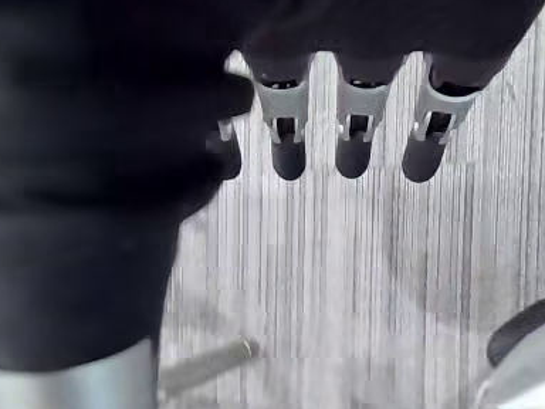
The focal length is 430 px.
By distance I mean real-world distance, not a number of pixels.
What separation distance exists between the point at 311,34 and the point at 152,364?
0.067 m

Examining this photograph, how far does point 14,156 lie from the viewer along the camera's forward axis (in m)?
0.051

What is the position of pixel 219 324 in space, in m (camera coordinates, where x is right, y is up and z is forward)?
(-0.082, -0.184, 0.644)

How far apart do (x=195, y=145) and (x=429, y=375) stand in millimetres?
564

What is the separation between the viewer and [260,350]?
24.24 inches

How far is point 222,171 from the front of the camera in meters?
0.068

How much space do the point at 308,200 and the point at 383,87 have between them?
1.585 ft

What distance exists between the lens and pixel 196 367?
0.458 meters

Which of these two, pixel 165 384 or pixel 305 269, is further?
pixel 305 269

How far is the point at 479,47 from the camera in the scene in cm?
8.9

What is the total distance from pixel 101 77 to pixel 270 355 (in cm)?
60.7

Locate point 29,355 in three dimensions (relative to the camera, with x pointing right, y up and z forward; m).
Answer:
(-0.039, -0.024, 0.067)

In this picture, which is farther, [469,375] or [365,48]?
[469,375]

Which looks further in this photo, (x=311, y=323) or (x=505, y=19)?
(x=311, y=323)

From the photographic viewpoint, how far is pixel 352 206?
592 millimetres

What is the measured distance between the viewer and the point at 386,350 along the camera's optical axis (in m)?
0.552

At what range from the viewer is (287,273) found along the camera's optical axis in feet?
2.015

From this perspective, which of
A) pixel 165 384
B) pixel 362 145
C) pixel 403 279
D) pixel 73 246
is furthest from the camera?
pixel 403 279

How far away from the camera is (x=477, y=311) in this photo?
51.9cm

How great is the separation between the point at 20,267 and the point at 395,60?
80 mm

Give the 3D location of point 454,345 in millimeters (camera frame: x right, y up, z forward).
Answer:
(231, -179, 523)

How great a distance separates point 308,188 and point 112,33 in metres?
0.573

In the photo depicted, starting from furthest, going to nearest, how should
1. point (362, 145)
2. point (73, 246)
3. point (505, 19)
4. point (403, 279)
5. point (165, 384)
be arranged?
point (403, 279) > point (165, 384) > point (362, 145) > point (505, 19) > point (73, 246)
